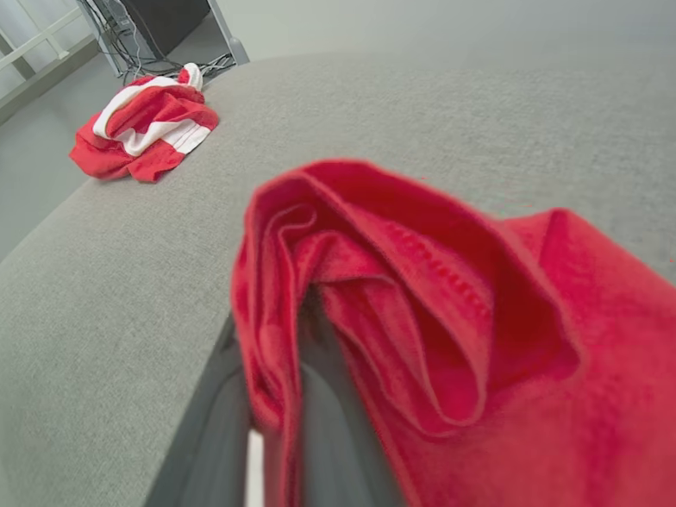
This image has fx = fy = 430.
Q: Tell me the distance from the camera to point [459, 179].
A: Roughly 25.3 cm.
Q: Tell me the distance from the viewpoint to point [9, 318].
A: Roughly 32.8 cm.
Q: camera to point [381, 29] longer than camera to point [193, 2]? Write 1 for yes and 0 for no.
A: 0
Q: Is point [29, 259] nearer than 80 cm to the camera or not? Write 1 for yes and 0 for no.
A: 1
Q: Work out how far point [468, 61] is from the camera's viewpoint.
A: Roughly 37.0 cm.
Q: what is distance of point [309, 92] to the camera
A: Roughly 40.9 cm.
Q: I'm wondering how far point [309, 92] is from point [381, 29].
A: Roughly 43.0 cm.
